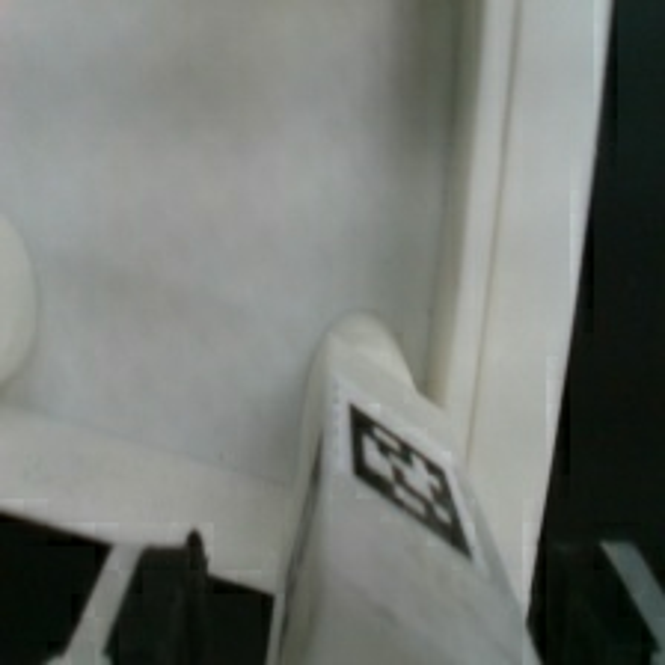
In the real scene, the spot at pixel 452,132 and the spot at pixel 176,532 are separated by 9.9 centimeters, point to point.
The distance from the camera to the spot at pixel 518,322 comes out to 11.7 centimeters.
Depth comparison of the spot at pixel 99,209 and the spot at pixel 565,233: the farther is the spot at pixel 99,209.
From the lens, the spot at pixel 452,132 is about 13.6 centimeters away.
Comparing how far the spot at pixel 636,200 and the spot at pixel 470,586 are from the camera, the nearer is the spot at pixel 470,586.
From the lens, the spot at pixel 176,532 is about 12.5 centimeters away.
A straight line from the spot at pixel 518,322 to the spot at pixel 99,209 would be 11.9 centimeters long.
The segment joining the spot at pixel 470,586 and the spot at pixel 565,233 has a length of 6.6 centimeters.
